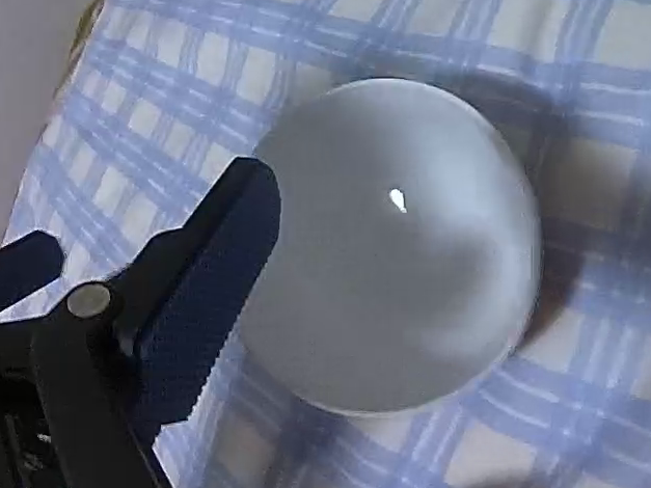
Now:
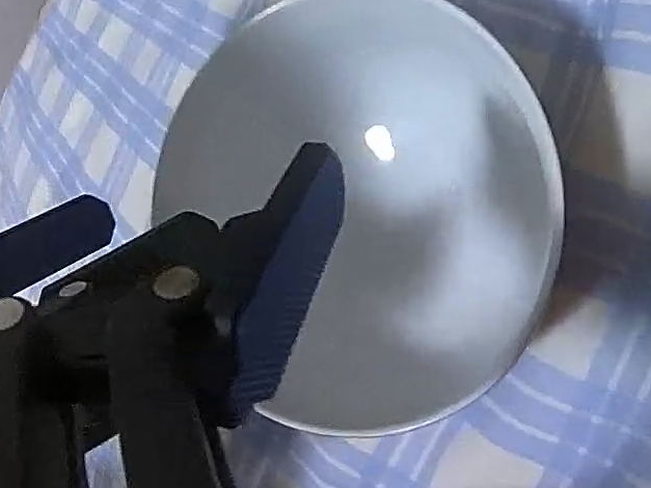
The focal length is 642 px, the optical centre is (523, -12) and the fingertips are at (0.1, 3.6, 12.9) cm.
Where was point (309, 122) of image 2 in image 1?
[344, 188]
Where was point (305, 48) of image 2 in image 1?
[338, 133]
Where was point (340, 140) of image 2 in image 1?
[364, 203]
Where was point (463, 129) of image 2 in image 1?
[465, 188]
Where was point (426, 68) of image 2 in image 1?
[435, 143]
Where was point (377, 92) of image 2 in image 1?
[399, 164]
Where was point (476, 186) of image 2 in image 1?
[475, 232]
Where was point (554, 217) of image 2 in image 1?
[535, 252]
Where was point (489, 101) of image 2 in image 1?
[484, 167]
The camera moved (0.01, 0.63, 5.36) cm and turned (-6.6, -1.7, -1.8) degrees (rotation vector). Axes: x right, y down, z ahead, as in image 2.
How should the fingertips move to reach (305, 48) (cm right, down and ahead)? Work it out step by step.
Same point in image 1: (338, 133)
Lens distortion: small
Corrected for the turn = (338, 133) rotated by (6.6, 1.7, 1.8) degrees = (358, 51)
Disparity in x = 358 - 305 = 53 px
Pixels from centre = 358 - 523 = -165 px
Depth = (focal length × move right - pixels from centre × move ahead) / disparity = (642 × 0.01 - (-165) × 5.36) / 53 = (6.42 - (-884.4)) / 53 = 890.82 / 53 = 16.8 cm
Right of the camera ≈ -5.9 cm
Down from the camera ≈ 1.6 cm
Offset = (right, down, depth) - fingertips = (-5.9, 1.6, 16.8) - (0.1, 3.6, 12.9) = (-6.0, -2.0, 3.9) cm
Between the fingers? no
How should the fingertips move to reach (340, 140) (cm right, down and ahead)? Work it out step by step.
Same point in image 1: (364, 203)
Lens distortion: large, but it mostly cancels out here
Corrected for the turn = (364, 203) rotated by (6.6, 1.7, 1.8) degrees = (383, 118)
Disparity in x = 383 - 340 = 43 px
Pixels from centre = 383 - 523 = -140 px
Depth = (focal length × move right - pixels from centre × move ahead) / disparity = (642 × 0.01 - (-140) × 5.36) / 43 = (6.42 - (-750.4)) / 43 = 756.82 / 43 = 17.6 cm
Right of the camera ≈ -5.3 cm
Down from the camera ≈ 4.4 cm
Offset = (right, down, depth) - fingertips = (-5.3, 4.4, 17.6) - (0.1, 3.6, 12.9) = (-5.4, 0.8, 4.7) cm
Between the fingers? no
